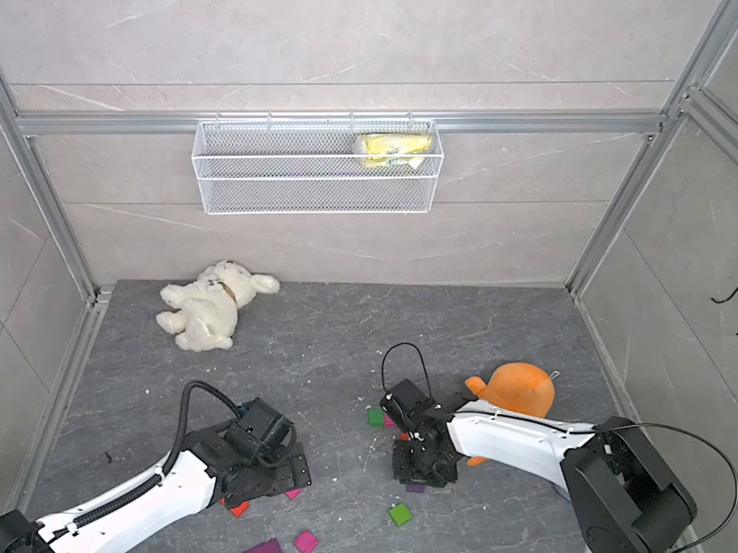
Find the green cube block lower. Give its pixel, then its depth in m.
(401, 514), 0.877 m
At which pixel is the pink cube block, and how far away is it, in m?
(307, 543), 0.848 m
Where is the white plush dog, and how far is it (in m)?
(203, 320), 1.044 m
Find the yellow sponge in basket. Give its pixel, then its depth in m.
(376, 150), 0.870 m
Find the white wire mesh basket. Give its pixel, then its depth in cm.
(351, 166), 91.5 cm
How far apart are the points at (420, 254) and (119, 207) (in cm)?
68.6
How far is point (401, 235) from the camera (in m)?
1.153
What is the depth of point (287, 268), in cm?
122.6
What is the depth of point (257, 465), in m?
0.688
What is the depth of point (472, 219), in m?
1.114
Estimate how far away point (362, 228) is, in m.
1.139
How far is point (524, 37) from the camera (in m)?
0.840
